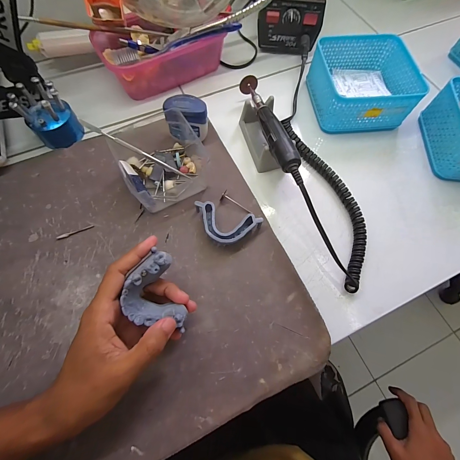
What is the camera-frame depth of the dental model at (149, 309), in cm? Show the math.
Edge pixels: (152, 248), (152, 325)
True size across the line of sight ≈ 7.1 cm
Size in the image = 325 - 248 = 77 px
Focal length ≈ 250 px
Distance from the camera = focal length · true size / size in the image = 250 · 7.1 / 77 = 23.1 cm
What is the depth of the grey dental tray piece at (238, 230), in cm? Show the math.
Edge pixels: (194, 202), (262, 221)
True size across the line of sight ≈ 8.7 cm
Size in the image = √((262 - 194)² + (221 - 202)²) = 71 px
Distance from the camera = focal length · true size / size in the image = 250 · 8.7 / 71 = 30.6 cm
